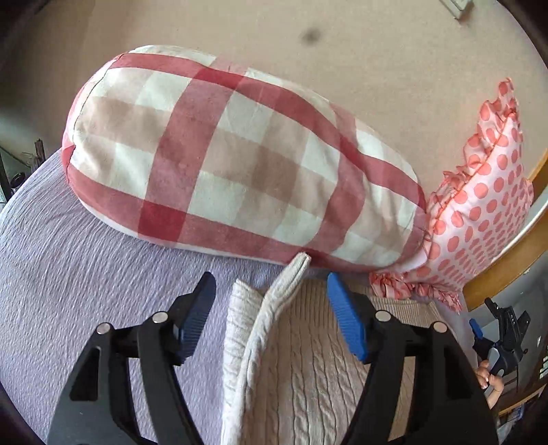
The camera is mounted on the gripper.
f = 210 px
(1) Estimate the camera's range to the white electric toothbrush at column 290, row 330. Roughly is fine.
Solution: not in frame
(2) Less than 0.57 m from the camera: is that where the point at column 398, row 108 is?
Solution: yes
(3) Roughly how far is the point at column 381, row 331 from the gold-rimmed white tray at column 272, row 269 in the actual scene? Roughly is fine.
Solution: gold-rimmed white tray not found
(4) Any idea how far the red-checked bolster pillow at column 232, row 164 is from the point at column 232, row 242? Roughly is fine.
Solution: 0.06 m
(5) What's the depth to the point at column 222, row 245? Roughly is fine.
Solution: 0.16 m
